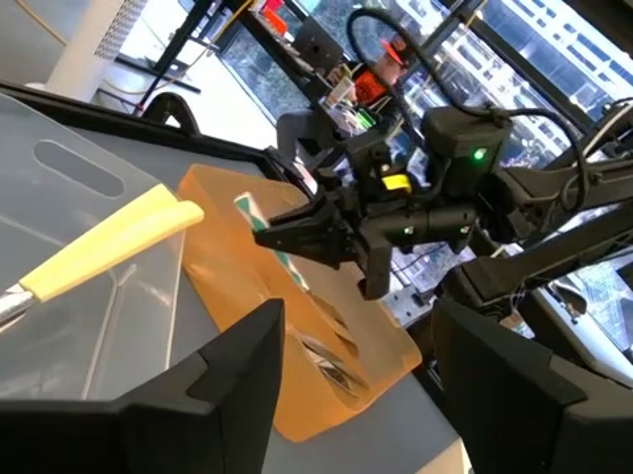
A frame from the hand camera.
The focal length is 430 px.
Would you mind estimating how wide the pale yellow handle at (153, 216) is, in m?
roughly 0.026 metres
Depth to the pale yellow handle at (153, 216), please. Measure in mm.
253 millimetres, roughly.
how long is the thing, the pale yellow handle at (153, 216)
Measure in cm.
That's around 10.1 centimetres.
